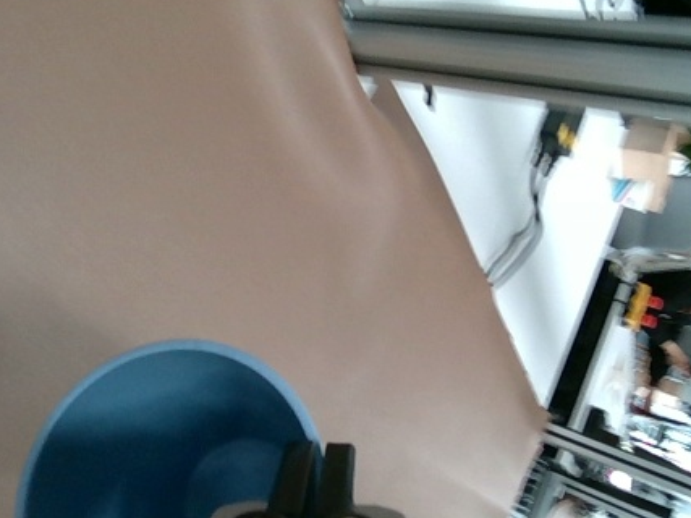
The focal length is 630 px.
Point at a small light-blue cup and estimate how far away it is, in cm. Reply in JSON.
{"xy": [178, 431], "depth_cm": 20.4}
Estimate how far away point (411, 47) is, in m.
0.449
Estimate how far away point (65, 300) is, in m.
0.316
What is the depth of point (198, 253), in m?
0.388
